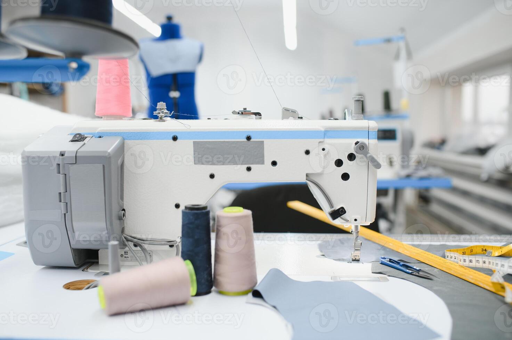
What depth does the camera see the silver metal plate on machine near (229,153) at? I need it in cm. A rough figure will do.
87
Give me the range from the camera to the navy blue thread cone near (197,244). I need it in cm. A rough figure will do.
74
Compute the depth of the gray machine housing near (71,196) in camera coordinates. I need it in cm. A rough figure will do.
82
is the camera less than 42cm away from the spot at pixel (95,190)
No
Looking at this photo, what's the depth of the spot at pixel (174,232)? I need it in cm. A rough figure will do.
88
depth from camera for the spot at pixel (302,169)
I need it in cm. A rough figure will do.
88
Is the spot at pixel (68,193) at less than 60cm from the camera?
No
